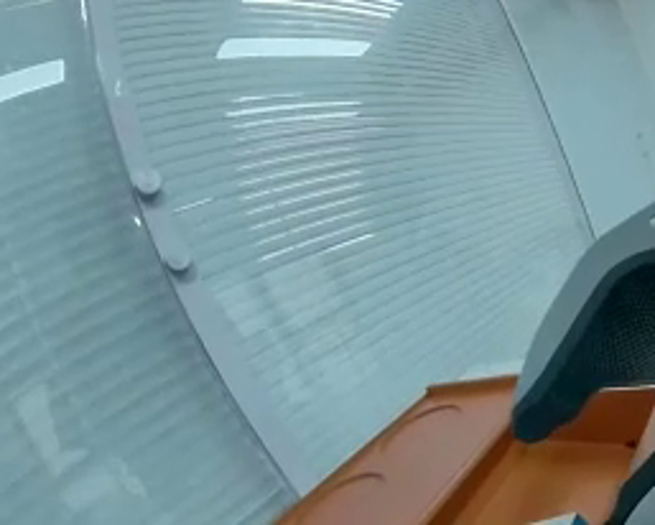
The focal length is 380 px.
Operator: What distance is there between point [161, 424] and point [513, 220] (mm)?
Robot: 793
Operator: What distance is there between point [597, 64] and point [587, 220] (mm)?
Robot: 999
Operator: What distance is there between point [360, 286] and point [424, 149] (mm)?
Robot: 329
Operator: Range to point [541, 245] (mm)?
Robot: 881
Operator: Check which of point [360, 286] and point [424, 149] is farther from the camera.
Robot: point [424, 149]
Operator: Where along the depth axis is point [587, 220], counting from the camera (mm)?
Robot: 1022
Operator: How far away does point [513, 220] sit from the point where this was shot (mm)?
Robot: 849
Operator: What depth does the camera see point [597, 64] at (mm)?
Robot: 1464
